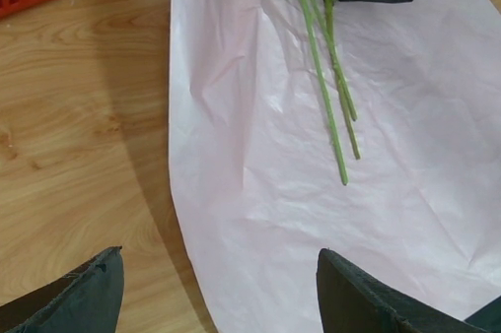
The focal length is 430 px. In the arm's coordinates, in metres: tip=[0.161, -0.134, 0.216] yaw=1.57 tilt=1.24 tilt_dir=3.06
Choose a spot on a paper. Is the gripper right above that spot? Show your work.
Paper: pixel (477, 181)
Spot straight below the gripper: (155, 311)
Offset right in the picture ≈ 0.339 m
Offset up in the picture ≈ 0.148 m
Picture right, in the arm's axes = (cos(yaw), sin(yaw)) = (cos(1.57), sin(1.57)) = (0.001, 1.000)
Picture up, in the arm's axes = (-sin(yaw), cos(yaw)) = (-1.000, 0.001)
Move = offset right × picture right + offset up × picture up = 0.339 × (0.001, 1.000) + 0.148 × (-1.000, 0.001) = (-0.148, 0.339) m
New position = tip + move = (0.161, -0.134) + (-0.148, 0.339) = (0.013, 0.205) m
Distance to move = √((-0.148)² + 0.339²) = 0.370 m
Lined up (within 0.02 m)? 0.370 ≥ 0.02, so no
